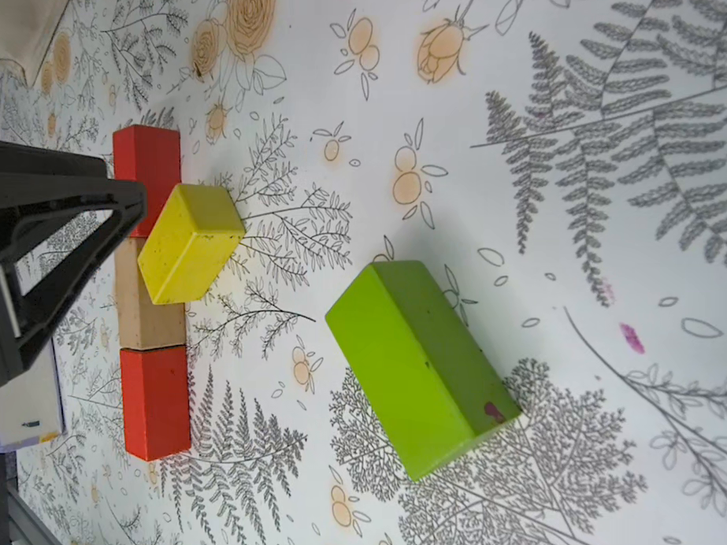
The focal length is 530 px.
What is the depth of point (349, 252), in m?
0.221
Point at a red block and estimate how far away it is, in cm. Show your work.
Location: (157, 409)
Opposite edges: (123, 405), (188, 401)
Apparent size = √((188 - 123)² + (405 - 401)²) = 65 px
True size ≈ 3.8 cm
Distance from the camera = focal length × true size / apparent size = 530 × 3.8 / 65 = 31.0 cm
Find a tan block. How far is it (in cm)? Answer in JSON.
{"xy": [152, 327], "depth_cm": 30.6}
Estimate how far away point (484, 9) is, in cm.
17.2
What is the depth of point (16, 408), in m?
0.461
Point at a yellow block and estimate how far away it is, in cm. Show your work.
Location: (199, 228)
Opposite edges: (156, 304), (222, 188)
Apparent size = √((222 - 156)² + (304 - 188)²) = 133 px
True size ≈ 6.7 cm
Distance from the camera = focal length × true size / apparent size = 530 × 6.7 / 133 = 26.7 cm
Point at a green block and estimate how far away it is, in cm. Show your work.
Location: (430, 382)
Opposite edges: (362, 271), (468, 449)
Apparent size = √((468 - 362)² + (449 - 271)²) = 207 px
True size ≈ 6.1 cm
Distance from the camera = focal length × true size / apparent size = 530 × 6.1 / 207 = 15.6 cm
